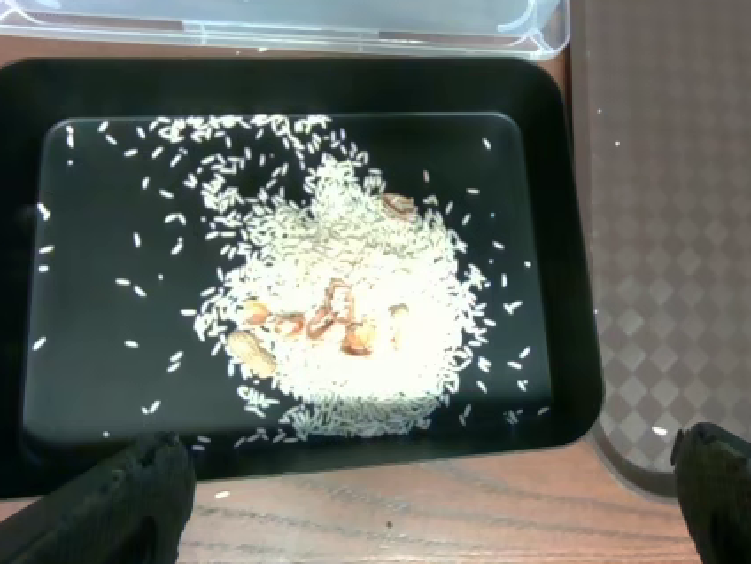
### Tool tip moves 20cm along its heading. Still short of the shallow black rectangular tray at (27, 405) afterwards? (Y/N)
N

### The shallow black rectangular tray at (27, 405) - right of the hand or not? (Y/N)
N

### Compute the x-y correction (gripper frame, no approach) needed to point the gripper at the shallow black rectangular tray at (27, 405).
18.2cm left, 10.3cm down

